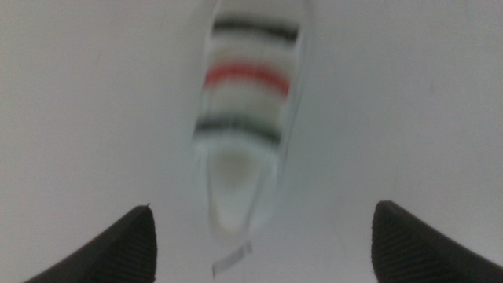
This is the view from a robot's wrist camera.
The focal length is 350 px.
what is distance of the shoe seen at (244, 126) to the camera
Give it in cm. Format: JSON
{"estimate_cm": 17.8}
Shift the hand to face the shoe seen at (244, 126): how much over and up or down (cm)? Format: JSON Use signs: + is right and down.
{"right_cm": -0.8, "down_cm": -1.2}
